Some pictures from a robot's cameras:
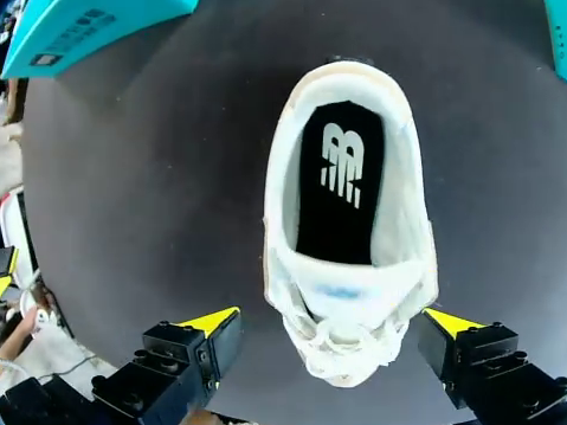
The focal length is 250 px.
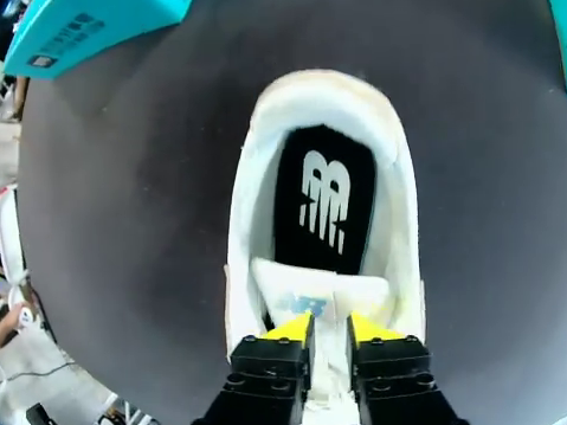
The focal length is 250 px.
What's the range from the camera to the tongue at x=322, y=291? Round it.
4 inches
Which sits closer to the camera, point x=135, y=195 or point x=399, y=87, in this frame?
point x=399, y=87
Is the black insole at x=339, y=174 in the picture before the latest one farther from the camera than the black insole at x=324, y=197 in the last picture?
yes
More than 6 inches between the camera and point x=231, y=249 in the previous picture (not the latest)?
yes
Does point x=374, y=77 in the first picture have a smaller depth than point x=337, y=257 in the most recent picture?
yes
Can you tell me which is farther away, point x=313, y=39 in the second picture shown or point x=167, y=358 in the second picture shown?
point x=167, y=358 in the second picture shown
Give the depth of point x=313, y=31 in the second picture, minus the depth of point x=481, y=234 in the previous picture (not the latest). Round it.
-1 inch
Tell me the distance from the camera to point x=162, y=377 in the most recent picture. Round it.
11 inches
